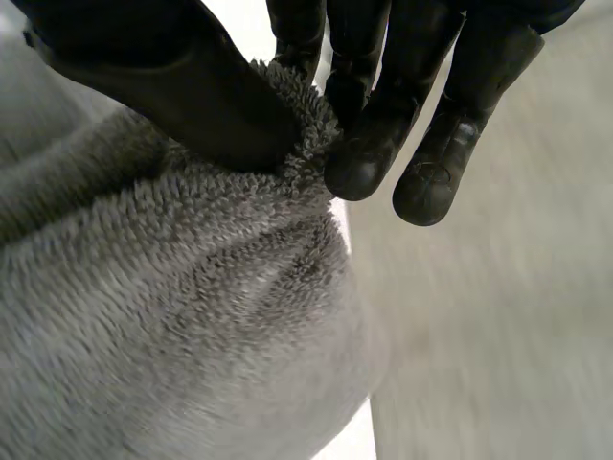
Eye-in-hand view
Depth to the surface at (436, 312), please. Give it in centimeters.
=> 67 centimeters
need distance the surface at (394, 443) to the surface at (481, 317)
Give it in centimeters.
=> 25 centimeters
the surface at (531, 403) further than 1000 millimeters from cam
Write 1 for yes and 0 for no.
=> 0
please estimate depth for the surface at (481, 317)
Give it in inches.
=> 25 inches
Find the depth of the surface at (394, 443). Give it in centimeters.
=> 61 centimeters
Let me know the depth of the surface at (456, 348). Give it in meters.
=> 0.63 meters
